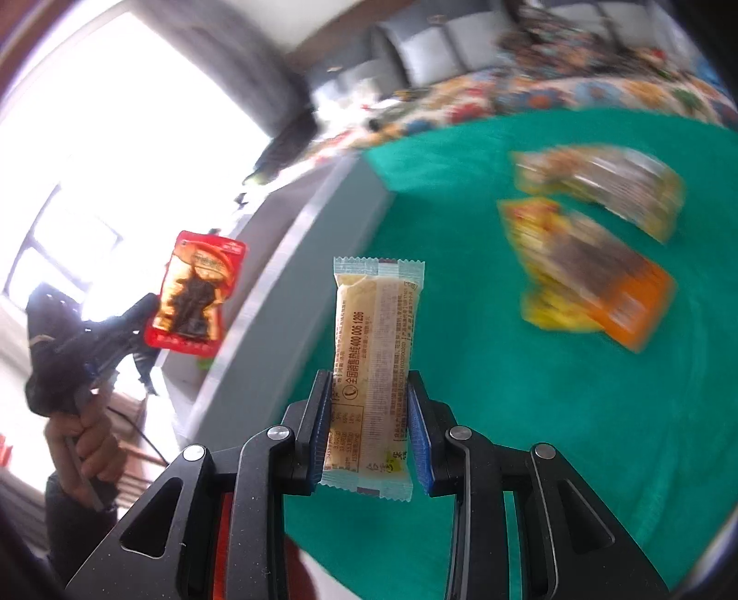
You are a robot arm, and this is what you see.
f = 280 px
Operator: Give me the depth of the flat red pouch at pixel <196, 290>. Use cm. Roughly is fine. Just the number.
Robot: 26
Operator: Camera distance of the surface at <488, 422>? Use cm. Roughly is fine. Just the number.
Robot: 19
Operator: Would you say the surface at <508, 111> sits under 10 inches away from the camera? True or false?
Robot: False.
